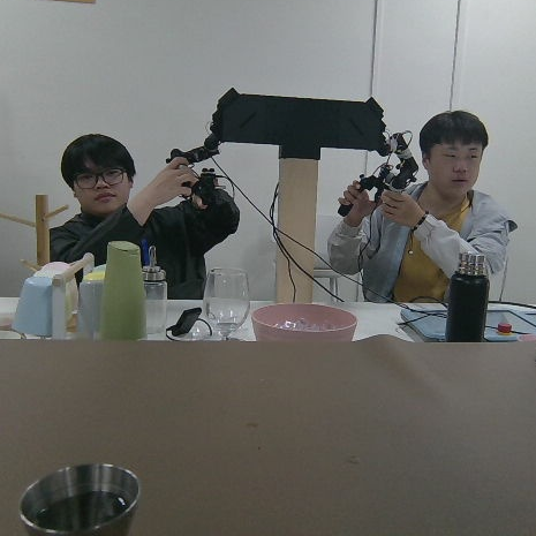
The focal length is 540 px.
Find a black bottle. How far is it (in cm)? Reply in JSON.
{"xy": [470, 282], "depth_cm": 97.1}
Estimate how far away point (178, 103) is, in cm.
254.4
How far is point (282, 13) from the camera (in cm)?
255.6
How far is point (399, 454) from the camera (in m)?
0.49
